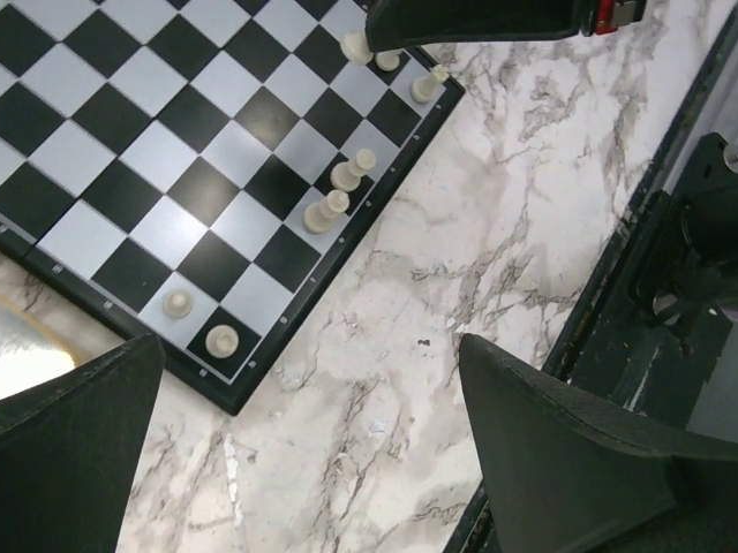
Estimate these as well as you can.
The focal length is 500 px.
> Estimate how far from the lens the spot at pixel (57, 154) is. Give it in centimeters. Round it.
about 26 centimeters
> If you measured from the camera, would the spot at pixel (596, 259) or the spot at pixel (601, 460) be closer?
the spot at pixel (601, 460)
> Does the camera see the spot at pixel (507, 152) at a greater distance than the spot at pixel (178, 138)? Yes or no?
yes
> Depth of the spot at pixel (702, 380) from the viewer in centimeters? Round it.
about 45 centimeters
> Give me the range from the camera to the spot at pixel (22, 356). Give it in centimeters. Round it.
about 25 centimeters
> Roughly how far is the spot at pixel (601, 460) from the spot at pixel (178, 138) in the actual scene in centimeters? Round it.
about 28 centimeters
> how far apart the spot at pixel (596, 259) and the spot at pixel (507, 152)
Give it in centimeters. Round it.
about 12 centimeters
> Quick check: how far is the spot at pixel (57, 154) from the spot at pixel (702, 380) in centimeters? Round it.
about 52 centimeters
